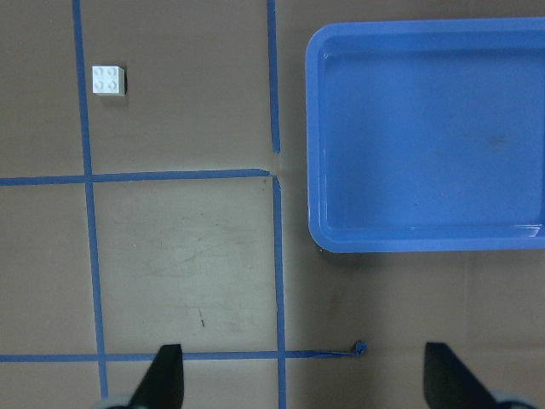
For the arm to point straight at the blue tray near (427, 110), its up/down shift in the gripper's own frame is 0.14 m up.
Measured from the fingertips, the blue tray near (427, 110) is 0.41 m away.
